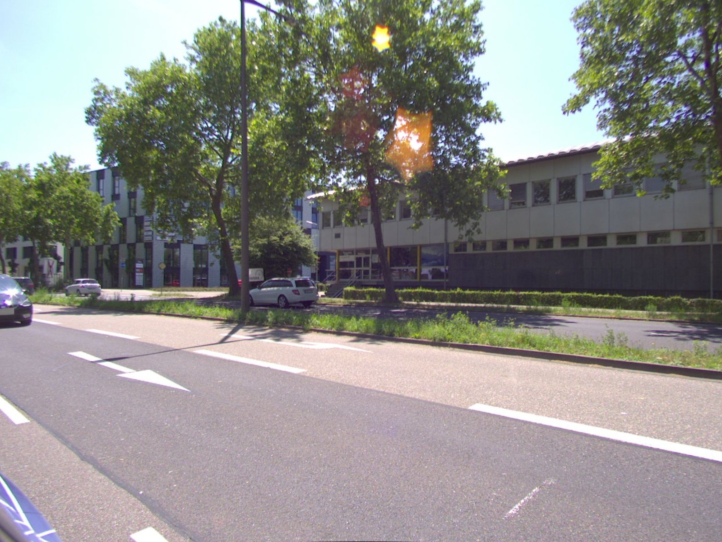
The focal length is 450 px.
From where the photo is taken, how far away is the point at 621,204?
79.9 ft

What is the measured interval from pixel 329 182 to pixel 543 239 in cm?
1385

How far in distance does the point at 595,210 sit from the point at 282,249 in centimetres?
2857

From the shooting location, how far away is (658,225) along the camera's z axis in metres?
23.1

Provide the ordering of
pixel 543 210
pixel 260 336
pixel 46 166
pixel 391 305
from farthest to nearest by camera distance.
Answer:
pixel 46 166 > pixel 543 210 > pixel 391 305 > pixel 260 336

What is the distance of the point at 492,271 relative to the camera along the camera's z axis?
98.4 ft

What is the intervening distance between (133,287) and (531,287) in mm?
49644

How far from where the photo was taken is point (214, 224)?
37.0m

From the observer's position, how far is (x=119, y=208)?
67.5m

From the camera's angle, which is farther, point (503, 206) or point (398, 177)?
point (503, 206)

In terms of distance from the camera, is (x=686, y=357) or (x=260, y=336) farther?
(x=260, y=336)

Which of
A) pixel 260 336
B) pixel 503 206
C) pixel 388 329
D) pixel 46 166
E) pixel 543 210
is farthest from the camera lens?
pixel 46 166

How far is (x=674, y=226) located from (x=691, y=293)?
345 centimetres

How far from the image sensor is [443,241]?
32.0 meters

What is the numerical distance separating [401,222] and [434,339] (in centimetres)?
2545

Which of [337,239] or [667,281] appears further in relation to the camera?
[337,239]

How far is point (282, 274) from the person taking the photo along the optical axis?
46333mm

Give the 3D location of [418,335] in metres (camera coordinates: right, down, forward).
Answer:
(1.31, 1.41, 10.13)

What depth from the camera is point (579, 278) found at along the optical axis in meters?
26.2

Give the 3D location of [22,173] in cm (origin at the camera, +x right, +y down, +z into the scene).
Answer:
(-4223, -1186, 5668)

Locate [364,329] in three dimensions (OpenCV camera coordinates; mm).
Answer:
(104, 1412, 11308)

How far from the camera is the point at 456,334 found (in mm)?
9653

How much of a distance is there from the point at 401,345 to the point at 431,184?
1089 cm
